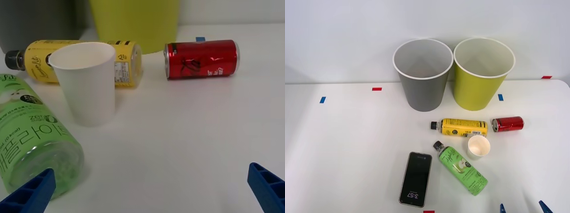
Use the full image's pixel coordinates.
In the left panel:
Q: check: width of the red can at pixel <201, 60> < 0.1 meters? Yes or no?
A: yes
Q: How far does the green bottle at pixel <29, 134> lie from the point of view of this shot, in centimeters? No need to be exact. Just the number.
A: 20
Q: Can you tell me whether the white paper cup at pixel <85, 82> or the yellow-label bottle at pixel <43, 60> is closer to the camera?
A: white paper cup
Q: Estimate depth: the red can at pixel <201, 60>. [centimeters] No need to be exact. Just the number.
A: 37
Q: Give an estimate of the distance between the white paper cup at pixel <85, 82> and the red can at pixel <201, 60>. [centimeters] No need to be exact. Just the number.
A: 18
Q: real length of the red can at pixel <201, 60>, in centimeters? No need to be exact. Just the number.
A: 11
